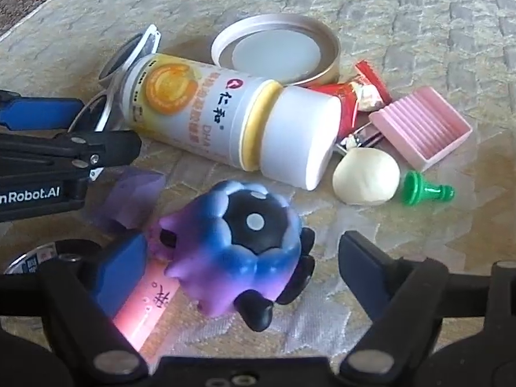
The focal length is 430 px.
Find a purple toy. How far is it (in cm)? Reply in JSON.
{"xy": [236, 245], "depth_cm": 12.1}
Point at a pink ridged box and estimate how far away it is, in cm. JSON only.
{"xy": [420, 125], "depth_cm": 21.8}
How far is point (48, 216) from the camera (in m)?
0.210
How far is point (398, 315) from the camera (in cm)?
6.9
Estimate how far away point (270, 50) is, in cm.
25.6
